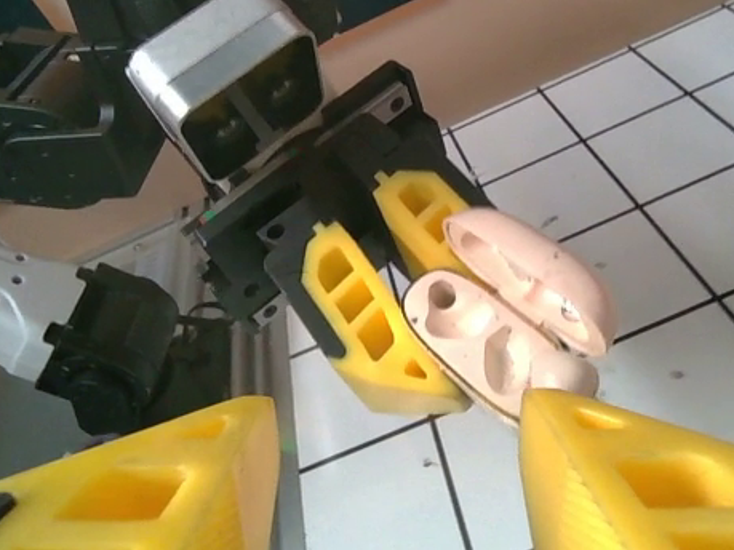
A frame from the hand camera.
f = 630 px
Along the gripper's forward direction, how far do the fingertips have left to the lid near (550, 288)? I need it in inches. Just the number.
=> 2.3
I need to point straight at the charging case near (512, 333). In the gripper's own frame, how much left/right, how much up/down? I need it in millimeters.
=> right 30; down 30
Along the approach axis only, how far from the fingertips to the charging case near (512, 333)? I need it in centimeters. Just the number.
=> 5.8
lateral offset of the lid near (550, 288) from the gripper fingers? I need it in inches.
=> right 1.5
